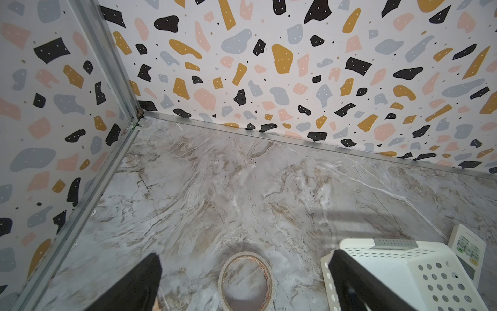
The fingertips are 246 mm off the table.
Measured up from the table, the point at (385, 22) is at 268 mm.
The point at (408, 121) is 99 mm above the table.
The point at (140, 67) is 109 mm above the table.
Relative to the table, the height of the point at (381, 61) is 213 mm.
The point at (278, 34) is 221 mm above the table.
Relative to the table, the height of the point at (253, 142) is 0 mm.
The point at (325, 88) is 139 mm above the table.
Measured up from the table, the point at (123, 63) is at 110 mm.
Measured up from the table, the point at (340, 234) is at 0 mm.
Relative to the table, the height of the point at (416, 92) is 170 mm.
